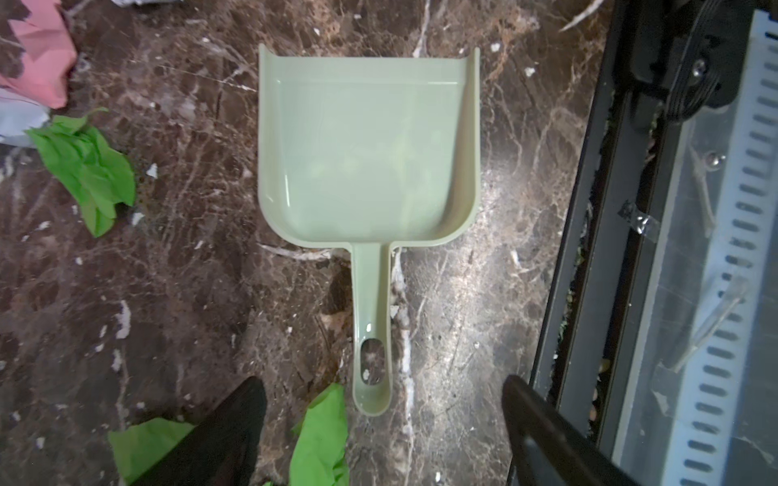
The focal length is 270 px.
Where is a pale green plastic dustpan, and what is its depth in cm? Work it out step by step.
Position in the image: (366, 147)
Edges: (273, 230), (461, 232)
Size in pixels = sqrt((461 - 273)^2 + (232 - 230)^2) = 188 px
Real size ≈ 11.1 cm
Distance = focal length * real size / size in pixels = 270 * 11.1 / 188 = 15.9 cm
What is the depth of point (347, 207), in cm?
16.9
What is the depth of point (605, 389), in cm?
17.0
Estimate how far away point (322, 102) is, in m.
0.17
